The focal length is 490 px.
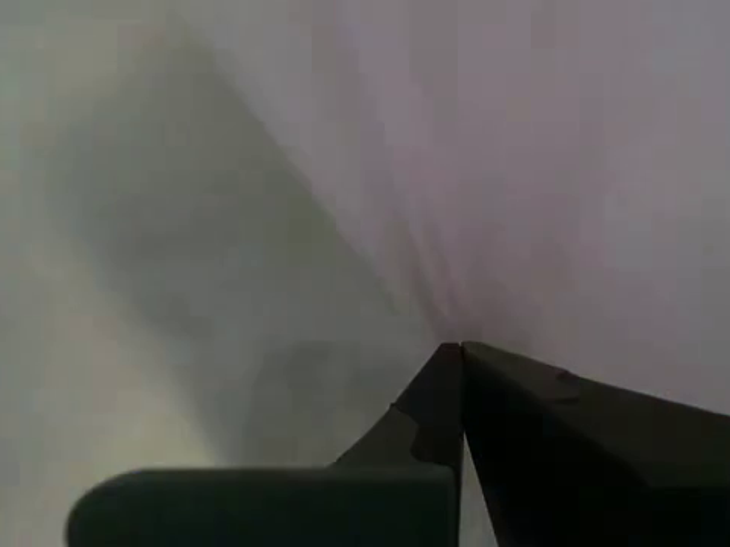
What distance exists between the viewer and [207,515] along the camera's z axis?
0.123 ft

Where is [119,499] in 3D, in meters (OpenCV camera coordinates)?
(-0.018, 0.017, 0.038)

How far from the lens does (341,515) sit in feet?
0.118

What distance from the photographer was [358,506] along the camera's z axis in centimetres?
3.6

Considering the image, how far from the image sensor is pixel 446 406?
7.4 cm

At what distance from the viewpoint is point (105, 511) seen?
0.126 ft

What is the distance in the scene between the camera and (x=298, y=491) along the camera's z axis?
0.037 m

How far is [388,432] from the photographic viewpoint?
0.068 metres

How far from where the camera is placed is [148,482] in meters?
0.039

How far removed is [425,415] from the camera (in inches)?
2.80
